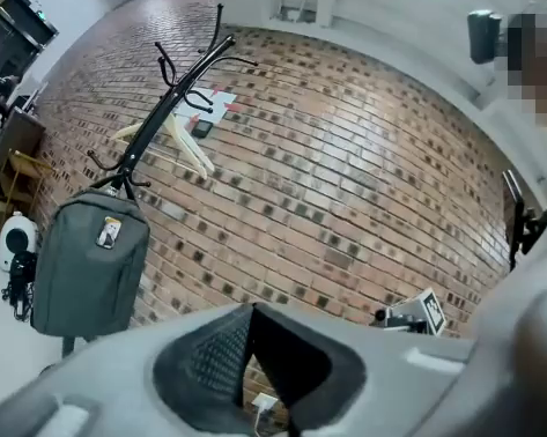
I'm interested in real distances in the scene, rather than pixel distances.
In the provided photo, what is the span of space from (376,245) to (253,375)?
0.731m

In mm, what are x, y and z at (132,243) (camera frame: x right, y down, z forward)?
(-357, 63, 360)

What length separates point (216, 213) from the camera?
0.694 metres

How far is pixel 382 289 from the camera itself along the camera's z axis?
25.50 inches

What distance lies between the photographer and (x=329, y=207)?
70.0 cm

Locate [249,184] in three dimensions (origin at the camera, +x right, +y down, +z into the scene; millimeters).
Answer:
(-100, -143, 713)

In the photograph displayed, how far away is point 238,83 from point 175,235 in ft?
2.841

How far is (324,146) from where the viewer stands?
0.745 meters

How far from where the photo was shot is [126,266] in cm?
35.1

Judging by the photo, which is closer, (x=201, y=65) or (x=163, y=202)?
(x=201, y=65)

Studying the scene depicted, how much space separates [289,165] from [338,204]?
0.257 meters

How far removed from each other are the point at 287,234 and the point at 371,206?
382mm

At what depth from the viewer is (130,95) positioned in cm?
83.8

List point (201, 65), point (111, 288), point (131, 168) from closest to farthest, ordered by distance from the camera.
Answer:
point (111, 288) < point (131, 168) < point (201, 65)

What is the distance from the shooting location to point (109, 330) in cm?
32.4

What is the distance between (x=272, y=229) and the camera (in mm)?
684

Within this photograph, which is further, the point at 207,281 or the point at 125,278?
the point at 207,281

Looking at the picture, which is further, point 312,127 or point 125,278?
point 312,127

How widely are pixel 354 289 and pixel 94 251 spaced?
846 millimetres

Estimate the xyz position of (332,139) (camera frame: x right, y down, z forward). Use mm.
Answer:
(274, -361, 752)

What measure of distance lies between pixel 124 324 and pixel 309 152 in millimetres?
944

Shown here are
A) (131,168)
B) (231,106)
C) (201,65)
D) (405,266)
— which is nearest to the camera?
(131,168)

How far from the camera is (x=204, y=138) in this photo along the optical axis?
0.754 meters
